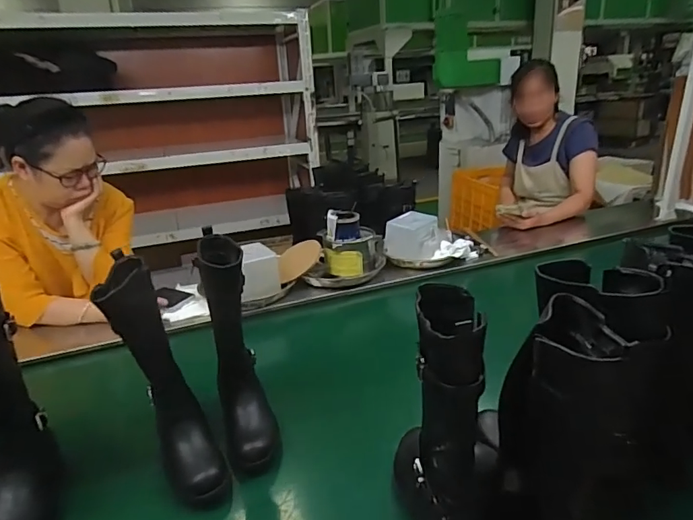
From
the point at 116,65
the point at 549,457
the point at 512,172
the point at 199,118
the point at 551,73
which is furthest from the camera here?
the point at 199,118

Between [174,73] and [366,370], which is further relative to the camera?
[174,73]

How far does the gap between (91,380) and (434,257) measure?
3.093 feet

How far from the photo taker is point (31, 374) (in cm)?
108.6

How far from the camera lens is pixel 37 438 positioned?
641 mm

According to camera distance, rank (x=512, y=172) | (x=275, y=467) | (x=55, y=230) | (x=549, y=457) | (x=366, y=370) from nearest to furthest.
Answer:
1. (x=549, y=457)
2. (x=275, y=467)
3. (x=55, y=230)
4. (x=366, y=370)
5. (x=512, y=172)

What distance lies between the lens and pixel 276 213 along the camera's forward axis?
2.467 m

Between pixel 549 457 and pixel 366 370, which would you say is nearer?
pixel 549 457

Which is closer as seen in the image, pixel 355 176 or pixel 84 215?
pixel 84 215

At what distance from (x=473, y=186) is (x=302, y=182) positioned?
1069 millimetres

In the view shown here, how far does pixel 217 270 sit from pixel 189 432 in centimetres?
23.6

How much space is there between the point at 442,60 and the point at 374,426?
185.0 centimetres

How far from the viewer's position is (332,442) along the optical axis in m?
1.439

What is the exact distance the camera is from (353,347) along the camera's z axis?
4.641 ft

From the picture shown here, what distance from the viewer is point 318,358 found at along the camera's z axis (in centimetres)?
143.2

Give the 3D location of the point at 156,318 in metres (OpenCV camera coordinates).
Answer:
(-0.269, 0.084, 0.670)

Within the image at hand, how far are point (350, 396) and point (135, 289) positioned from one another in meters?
0.937

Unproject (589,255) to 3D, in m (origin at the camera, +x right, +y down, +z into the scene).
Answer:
(0.769, -0.014, 1.485)

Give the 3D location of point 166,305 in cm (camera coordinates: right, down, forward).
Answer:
(-42.4, 10.7, 111.1)

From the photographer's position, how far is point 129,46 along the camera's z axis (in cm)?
217.9

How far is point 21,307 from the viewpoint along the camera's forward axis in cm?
111.8

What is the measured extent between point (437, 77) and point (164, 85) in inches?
54.61

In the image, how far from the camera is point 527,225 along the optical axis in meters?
1.587
